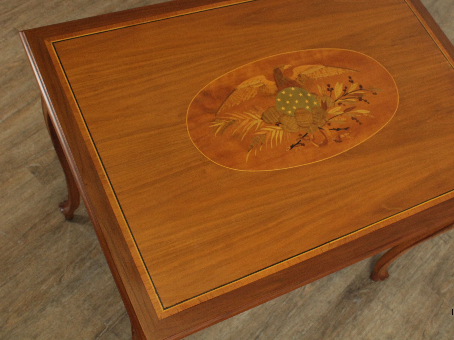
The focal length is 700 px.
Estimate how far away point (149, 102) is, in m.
1.132
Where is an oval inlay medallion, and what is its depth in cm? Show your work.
Location: (292, 110)
Endpoints: (188, 131), (396, 87)
Size in pixels = √((396 - 188)² + (131 - 87)²) = 213 px
Physical size ≈ 36.0 cm
Distance = focal length · physical size / size in pixels = 700 · 36.0 / 213 = 118.3 cm
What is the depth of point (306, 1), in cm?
130.2
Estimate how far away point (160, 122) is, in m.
1.123
